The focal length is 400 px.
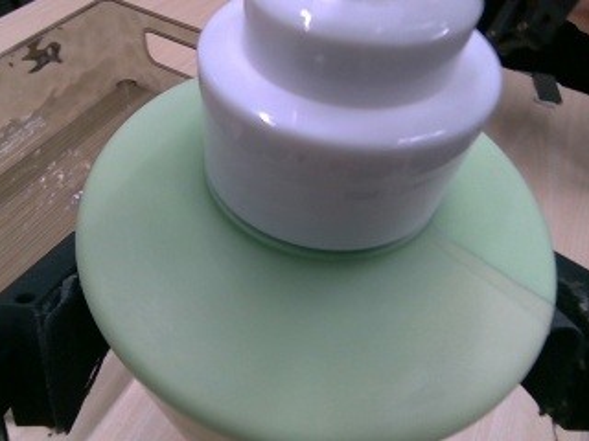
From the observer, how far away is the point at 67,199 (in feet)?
0.90

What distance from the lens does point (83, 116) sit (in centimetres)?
32.5

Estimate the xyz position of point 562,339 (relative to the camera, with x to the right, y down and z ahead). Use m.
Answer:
(0.046, 0.020, 0.073)

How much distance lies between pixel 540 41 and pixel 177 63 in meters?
0.30

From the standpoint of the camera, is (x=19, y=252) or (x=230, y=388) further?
(x=19, y=252)

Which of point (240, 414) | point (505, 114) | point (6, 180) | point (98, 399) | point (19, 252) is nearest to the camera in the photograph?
point (240, 414)

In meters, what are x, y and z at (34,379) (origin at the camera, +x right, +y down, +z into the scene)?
(-0.043, 0.027, 0.062)

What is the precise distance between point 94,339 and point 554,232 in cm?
33.0

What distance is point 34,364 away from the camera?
6.1 cm

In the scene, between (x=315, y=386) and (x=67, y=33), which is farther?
(x=67, y=33)

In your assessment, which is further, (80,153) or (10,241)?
(80,153)

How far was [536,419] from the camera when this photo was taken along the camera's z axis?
22.9 centimetres

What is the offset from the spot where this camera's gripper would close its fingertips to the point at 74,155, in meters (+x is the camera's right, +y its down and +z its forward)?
(-0.173, -0.059, 0.186)

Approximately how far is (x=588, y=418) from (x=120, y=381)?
209mm

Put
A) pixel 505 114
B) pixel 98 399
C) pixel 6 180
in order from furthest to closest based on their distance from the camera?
1. pixel 505 114
2. pixel 6 180
3. pixel 98 399

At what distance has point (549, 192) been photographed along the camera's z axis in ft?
1.10

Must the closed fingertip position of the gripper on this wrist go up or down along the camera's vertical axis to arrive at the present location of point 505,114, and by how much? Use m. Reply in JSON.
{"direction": "up", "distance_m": 0.106}

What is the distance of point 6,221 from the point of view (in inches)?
10.18

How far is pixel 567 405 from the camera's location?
7.4 centimetres

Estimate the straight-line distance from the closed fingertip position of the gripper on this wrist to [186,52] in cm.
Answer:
35.1

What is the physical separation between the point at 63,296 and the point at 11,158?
11.33 inches

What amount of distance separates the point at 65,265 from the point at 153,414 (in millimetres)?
168

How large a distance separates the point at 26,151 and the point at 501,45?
352mm

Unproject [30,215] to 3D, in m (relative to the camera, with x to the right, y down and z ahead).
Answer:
(-0.186, -0.003, 0.263)

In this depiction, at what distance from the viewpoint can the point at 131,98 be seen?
0.34 m

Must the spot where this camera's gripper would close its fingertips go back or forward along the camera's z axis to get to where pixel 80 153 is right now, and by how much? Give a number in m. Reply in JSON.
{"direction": "forward", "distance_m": 0.188}

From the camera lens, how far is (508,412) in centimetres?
22.9
